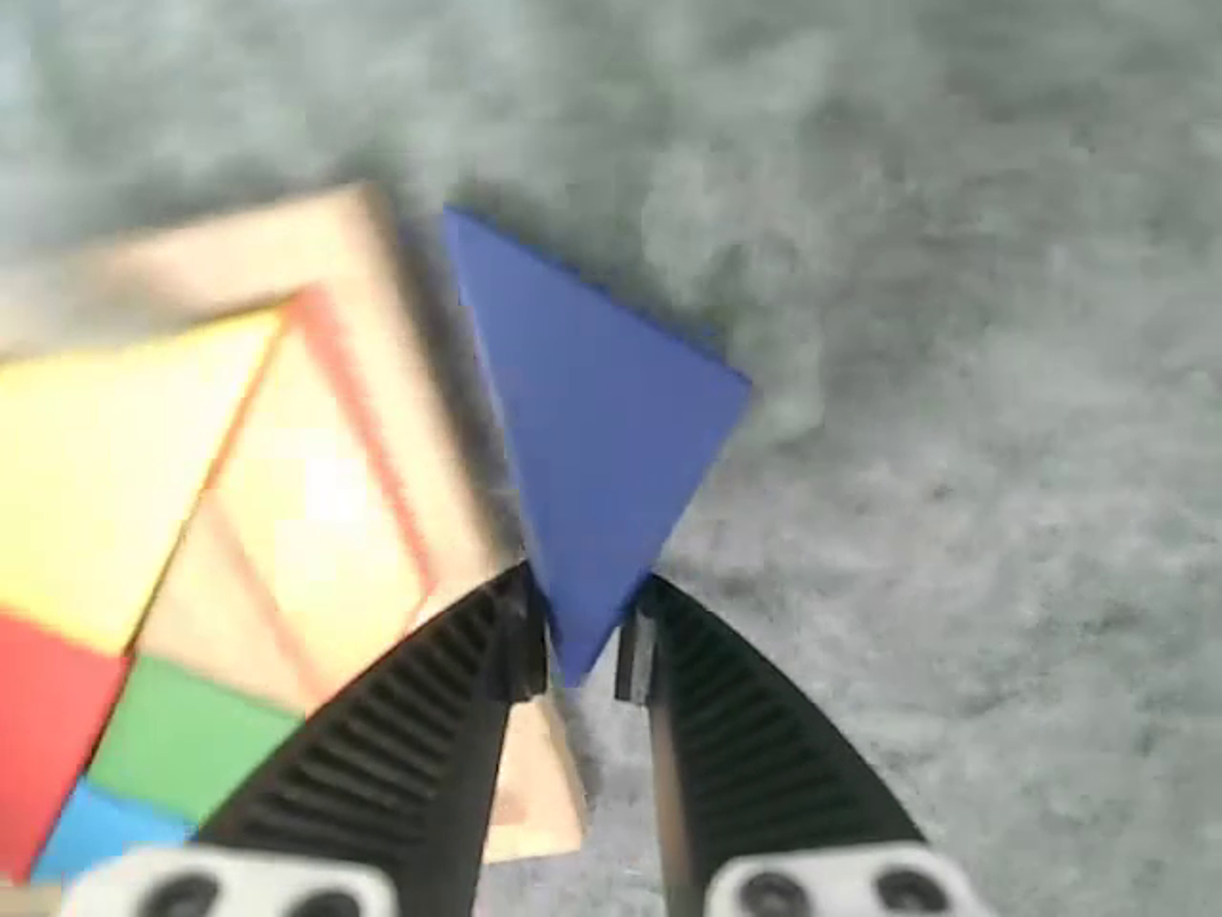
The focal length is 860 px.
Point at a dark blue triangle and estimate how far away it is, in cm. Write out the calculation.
Pixel: (590, 423)
Edges: (506, 448), (748, 383)
Apparent size = √((748 - 506)² + (448 - 383)²) = 251 px
Physical size ≈ 3.3 cm
Depth = focal length × physical size / apparent size = 860 × 3.3 / 251 = 11.3 cm
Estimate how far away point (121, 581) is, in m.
0.132
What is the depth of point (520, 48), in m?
0.106
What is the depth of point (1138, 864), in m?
0.166
